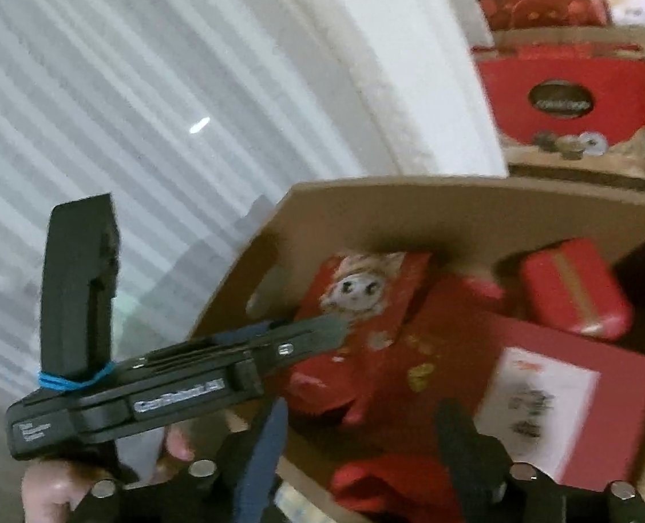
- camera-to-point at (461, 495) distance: 7.1 cm
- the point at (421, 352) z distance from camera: 25.6 cm
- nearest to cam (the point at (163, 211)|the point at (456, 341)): the point at (456, 341)
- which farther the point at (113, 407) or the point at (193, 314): the point at (193, 314)
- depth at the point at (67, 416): 9.5 cm
